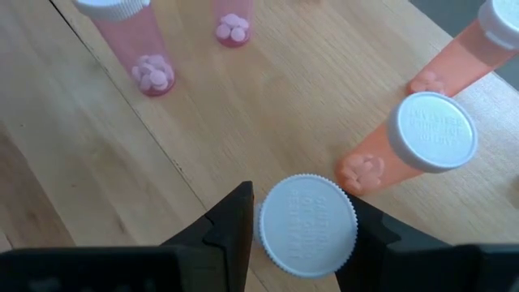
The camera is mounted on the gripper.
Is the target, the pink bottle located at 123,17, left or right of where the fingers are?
Left, no doubt.

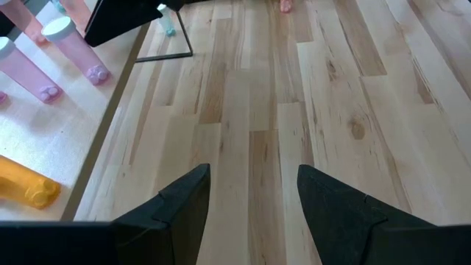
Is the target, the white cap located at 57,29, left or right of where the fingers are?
Left, no doubt.

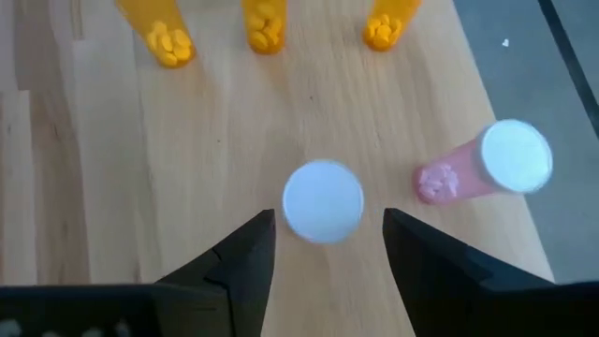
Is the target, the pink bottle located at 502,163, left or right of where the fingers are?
Right, no doubt.

